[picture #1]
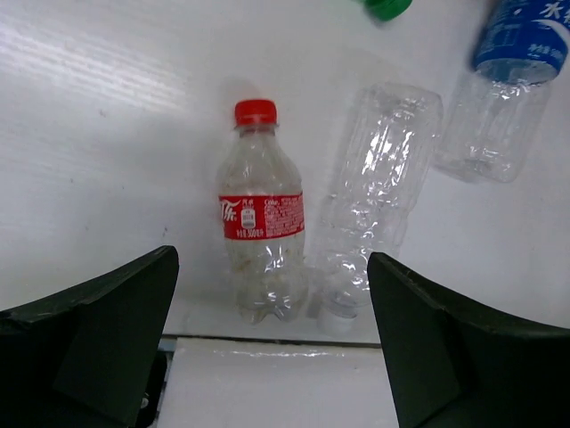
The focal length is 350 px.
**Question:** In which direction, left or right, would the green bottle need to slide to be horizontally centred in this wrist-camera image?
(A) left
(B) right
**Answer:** A

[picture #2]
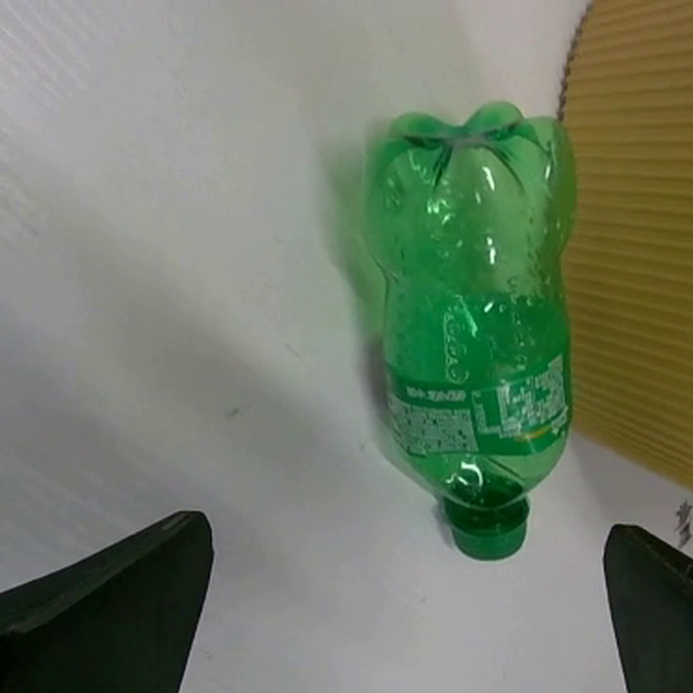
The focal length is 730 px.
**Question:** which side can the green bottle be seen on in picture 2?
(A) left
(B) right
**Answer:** B

